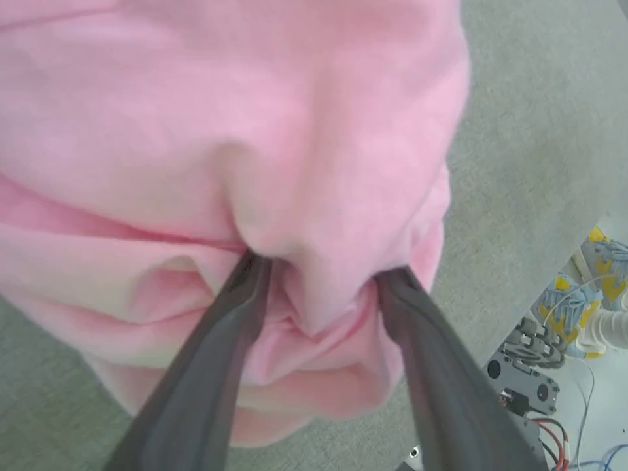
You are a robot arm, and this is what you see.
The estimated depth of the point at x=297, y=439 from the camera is 141 millimeters.
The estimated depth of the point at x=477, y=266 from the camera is 189 millimeters.
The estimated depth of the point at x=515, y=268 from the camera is 205 millimeters.
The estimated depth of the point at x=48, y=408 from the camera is 102 millimeters.
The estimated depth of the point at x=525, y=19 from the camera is 218 millimeters.
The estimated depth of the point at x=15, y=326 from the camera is 101 millimeters.
